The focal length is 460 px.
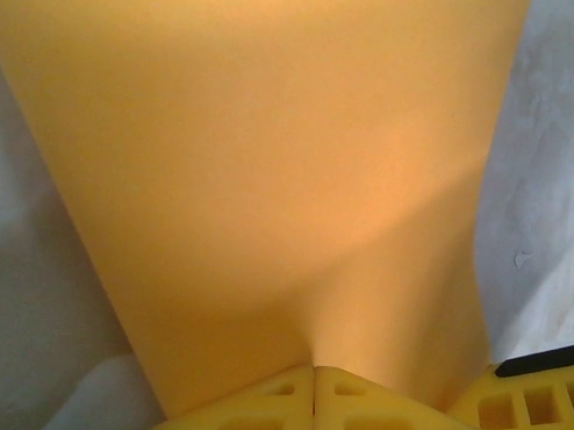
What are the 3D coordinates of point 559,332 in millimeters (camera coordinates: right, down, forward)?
(128, 55, 206)

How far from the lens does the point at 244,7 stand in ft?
0.224

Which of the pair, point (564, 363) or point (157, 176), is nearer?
point (157, 176)

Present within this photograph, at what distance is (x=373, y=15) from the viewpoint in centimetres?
8.5

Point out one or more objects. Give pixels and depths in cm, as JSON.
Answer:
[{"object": "paper", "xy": [282, 138], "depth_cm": 7.7}]

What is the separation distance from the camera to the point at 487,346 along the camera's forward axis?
0.488ft

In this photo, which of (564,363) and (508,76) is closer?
(564,363)

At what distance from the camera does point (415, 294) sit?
0.369 ft

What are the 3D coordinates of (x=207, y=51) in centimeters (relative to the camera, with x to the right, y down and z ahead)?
(-1.1, -2.3, 6.6)

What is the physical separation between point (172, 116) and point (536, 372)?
4.58 inches

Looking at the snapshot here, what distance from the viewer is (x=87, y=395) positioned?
6.7 cm

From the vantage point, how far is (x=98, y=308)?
0.067 m

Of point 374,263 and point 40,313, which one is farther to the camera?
point 374,263

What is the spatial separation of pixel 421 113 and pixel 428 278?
42mm

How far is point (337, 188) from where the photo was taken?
0.087m

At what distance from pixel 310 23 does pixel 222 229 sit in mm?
37

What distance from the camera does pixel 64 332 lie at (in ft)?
0.209

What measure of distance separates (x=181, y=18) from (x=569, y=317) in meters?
0.227
